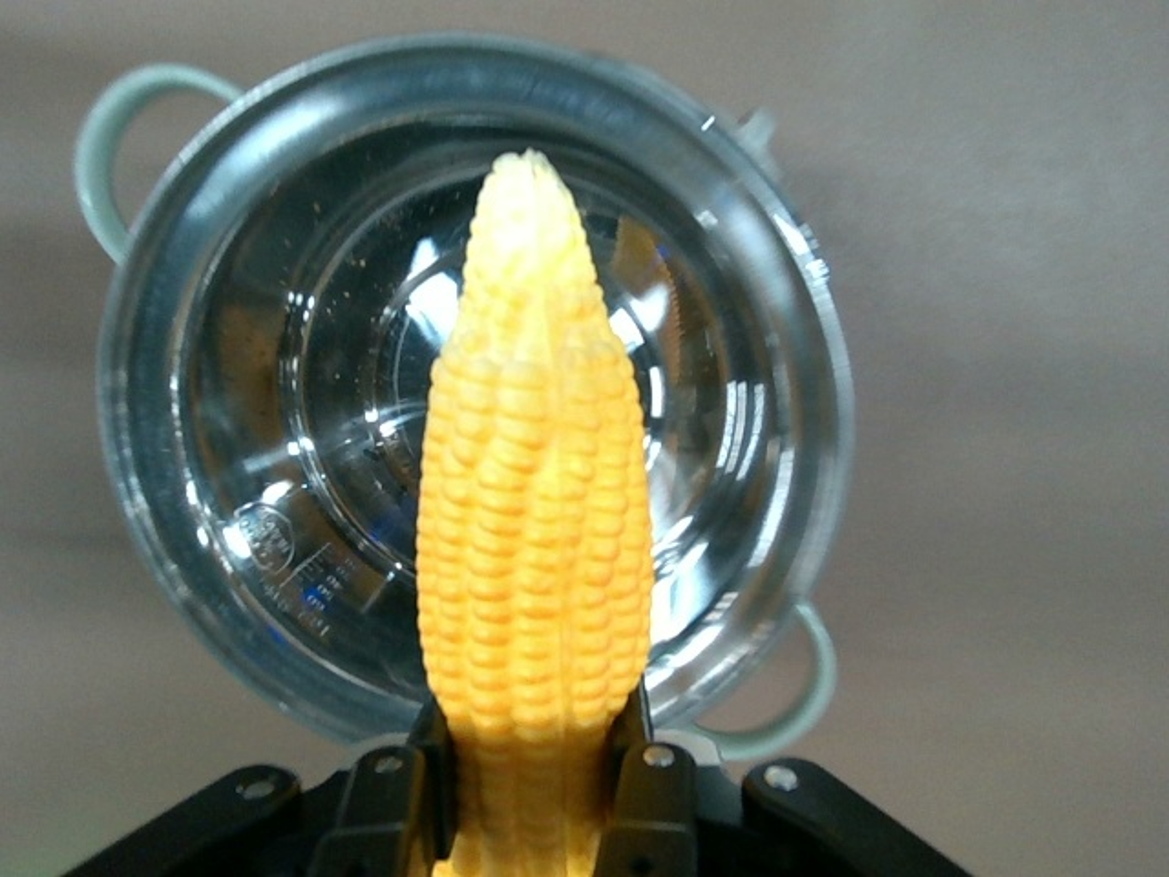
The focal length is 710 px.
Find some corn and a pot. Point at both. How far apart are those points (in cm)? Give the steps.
Corn: pixel (534, 512), depth ≈ 11.8 cm
Pot: pixel (274, 549), depth ≈ 26.8 cm
Difference across the image ≈ 11.4 cm
Depth difference = 26.8 − 11.8 = 15.0 cm
Distance = √(difference across the image² + depth difference²) = √(11.4² + 15.0²) = 18.8 cm
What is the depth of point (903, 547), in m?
0.35
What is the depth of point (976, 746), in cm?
37.4
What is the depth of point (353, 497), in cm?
30.1
